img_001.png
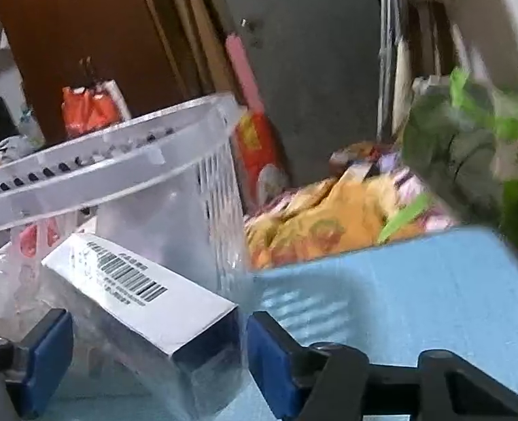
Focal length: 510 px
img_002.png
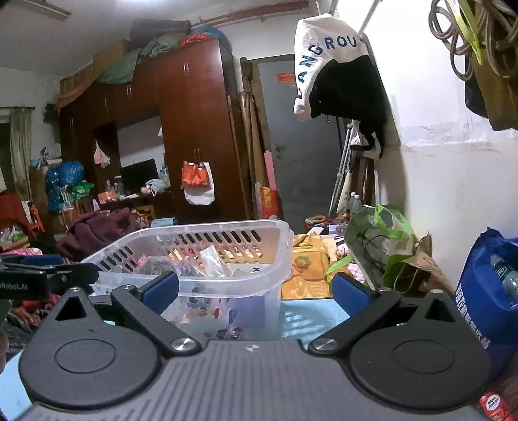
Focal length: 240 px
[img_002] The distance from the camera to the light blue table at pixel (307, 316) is 0.33 meters.
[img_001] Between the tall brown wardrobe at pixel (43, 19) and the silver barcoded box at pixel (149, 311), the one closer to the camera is the silver barcoded box.
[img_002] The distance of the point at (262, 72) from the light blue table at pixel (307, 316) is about 2.71 meters.
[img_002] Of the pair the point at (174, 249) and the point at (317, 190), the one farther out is the point at (317, 190).
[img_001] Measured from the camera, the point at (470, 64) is 1.35 meters away.
